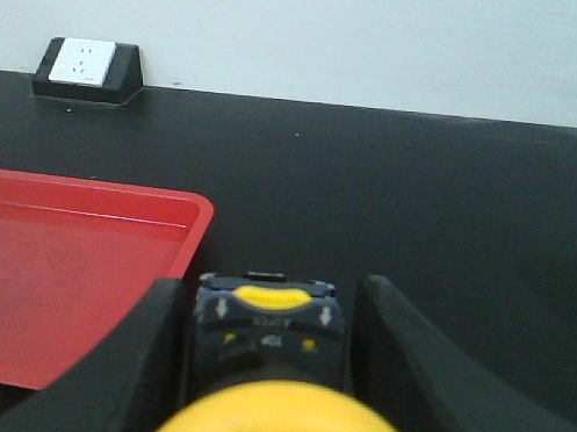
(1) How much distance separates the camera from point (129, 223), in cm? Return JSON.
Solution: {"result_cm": 60.6}
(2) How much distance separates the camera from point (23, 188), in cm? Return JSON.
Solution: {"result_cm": 61.8}
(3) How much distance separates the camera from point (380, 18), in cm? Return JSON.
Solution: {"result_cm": 83.0}
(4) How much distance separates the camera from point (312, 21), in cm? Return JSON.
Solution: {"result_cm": 84.7}
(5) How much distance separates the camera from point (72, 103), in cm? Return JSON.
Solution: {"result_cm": 86.5}
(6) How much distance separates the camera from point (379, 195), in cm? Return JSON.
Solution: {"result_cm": 68.4}
